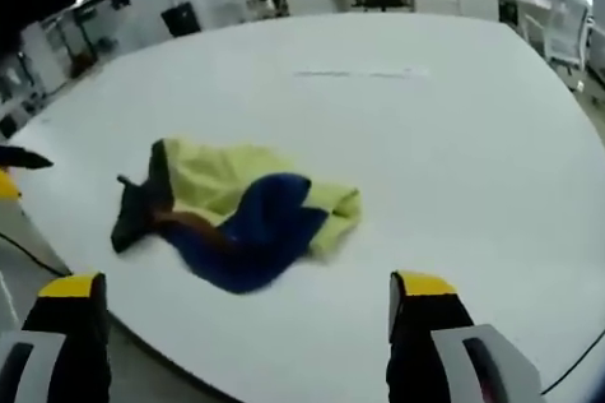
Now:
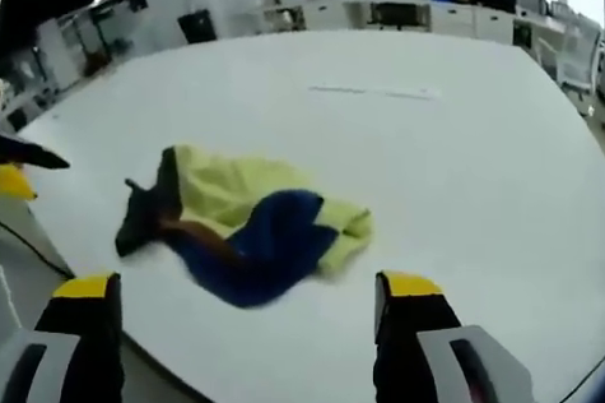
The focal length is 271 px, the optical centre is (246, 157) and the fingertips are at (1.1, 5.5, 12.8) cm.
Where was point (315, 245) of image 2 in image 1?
[306, 227]
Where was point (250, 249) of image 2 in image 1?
[241, 234]
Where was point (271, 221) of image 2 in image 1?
[262, 206]
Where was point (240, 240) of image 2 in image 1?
[231, 226]
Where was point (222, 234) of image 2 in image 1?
[213, 222]
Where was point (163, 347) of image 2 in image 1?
[164, 339]
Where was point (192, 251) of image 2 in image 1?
[186, 241]
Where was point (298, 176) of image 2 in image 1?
[284, 160]
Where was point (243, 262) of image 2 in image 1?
[235, 247]
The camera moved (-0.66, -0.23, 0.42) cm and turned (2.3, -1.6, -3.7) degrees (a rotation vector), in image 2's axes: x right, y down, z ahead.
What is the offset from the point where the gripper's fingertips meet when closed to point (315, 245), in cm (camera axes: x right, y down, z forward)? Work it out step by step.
Same point in image 1: (306, 227)
Lens distortion: small
With the camera's turn undone = (306, 227) rotated by (-2.3, 1.6, 3.7) degrees = (310, 243)
Parallax in x = 310 - 315 = -5 px, too small to triangulate
Depth ≈ 24.5 cm
Right of the camera ≈ 6.6 cm
Down from the camera ≈ 8.5 cm
Offset = (right, down, depth) - fingertips = (6.6, 8.5, 24.5) - (1.1, 5.5, 12.8) = (5.5, 3.0, 11.7) cm
Between the fingers? no
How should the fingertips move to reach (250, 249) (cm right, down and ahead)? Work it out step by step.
Same point in image 1: (241, 234)
Lens distortion: small
With the camera's turn undone = (241, 234) rotated by (-2.3, 1.6, 3.7) degrees = (243, 246)
Parallax in x = 243 - 250 = -7 px, too small to triangulate
Depth ≈ 23.9 cm
Right of the camera ≈ 0.4 cm
Down from the camera ≈ 8.5 cm
Offset = (right, down, depth) - fingertips = (0.4, 8.5, 23.9) - (1.1, 5.5, 12.8) = (-0.7, 3.0, 11.1) cm
Between the fingers? no
